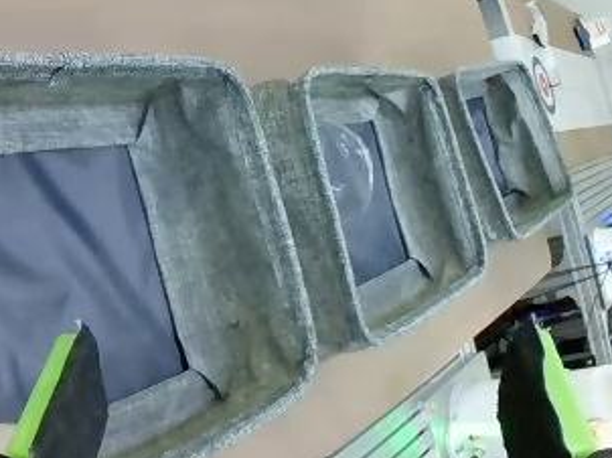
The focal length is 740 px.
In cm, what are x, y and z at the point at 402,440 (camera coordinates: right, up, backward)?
(13.3, -29.2, -97.9)

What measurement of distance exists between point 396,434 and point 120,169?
0.63m

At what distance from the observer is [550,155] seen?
1.06 m

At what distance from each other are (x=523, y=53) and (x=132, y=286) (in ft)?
5.86

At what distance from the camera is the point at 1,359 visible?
1.250 ft

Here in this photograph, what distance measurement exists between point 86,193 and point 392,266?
37.8 centimetres

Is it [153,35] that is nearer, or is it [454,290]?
[153,35]

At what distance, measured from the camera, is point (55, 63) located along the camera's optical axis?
34.6 cm

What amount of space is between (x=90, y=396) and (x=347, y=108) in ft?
2.03

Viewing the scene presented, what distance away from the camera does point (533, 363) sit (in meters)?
0.13

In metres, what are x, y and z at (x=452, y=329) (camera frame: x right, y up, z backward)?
(0.170, -0.118, -0.839)

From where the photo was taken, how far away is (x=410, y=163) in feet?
2.59

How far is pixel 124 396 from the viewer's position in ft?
1.47

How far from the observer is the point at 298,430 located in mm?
585

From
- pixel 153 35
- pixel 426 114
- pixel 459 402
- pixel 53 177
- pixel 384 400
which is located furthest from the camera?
pixel 459 402

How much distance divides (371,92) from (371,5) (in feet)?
0.59

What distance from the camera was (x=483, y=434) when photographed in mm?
1041

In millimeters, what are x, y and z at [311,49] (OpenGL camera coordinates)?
(6, 180, -723)

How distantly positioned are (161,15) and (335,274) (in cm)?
24.3

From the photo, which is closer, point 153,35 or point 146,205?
point 146,205

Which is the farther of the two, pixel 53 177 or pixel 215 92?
pixel 215 92

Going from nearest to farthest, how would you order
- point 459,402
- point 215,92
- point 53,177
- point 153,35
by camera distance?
point 53,177 → point 215,92 → point 153,35 → point 459,402

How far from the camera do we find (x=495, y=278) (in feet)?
3.22
